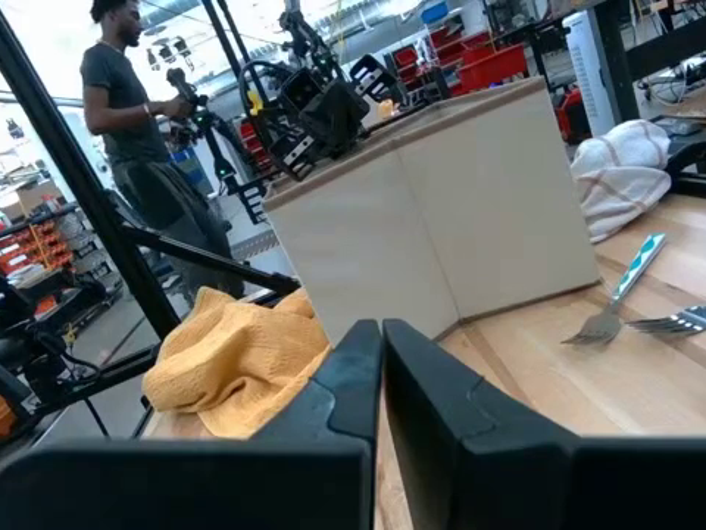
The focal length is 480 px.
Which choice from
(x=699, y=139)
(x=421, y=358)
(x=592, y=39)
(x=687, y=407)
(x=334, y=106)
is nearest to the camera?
(x=421, y=358)

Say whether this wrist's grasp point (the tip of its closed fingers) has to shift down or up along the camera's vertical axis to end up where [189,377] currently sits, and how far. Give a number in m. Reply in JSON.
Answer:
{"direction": "down", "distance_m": 0.113}

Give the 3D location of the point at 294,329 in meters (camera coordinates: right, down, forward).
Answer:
(-0.070, 0.077, 0.568)

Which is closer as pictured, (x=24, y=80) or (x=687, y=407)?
(x=687, y=407)

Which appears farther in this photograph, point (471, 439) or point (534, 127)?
point (534, 127)

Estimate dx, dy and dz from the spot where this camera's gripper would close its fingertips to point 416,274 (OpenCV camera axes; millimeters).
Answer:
(57, -9, 362)

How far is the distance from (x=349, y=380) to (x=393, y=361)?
0.66 inches

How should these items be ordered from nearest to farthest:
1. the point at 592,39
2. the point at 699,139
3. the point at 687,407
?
1. the point at 687,407
2. the point at 699,139
3. the point at 592,39

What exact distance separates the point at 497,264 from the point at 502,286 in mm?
25

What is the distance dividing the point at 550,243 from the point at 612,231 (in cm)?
12.7

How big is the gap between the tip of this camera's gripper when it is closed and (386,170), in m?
0.348

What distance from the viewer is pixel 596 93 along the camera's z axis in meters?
2.300

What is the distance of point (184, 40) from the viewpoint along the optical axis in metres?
3.774

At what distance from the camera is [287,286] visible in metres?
0.792

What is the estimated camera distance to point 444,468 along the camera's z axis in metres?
0.063

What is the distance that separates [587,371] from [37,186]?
16.281ft

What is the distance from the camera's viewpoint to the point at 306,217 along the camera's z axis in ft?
1.395

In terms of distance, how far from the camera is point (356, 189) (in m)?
0.433

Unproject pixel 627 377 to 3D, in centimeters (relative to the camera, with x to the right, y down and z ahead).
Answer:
(19.1, 7.8, 33.6)

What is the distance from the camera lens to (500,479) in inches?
1.90

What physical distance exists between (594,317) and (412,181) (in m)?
0.198

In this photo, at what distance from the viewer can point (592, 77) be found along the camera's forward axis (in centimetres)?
228.3

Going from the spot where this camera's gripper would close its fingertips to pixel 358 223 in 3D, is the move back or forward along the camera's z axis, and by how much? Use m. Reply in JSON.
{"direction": "forward", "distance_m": 0.330}

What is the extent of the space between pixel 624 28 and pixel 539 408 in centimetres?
215.5

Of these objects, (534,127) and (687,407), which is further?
(534,127)

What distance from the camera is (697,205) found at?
0.524 metres

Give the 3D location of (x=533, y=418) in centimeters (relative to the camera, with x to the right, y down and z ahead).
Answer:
(2.4, 2.0, 6.3)
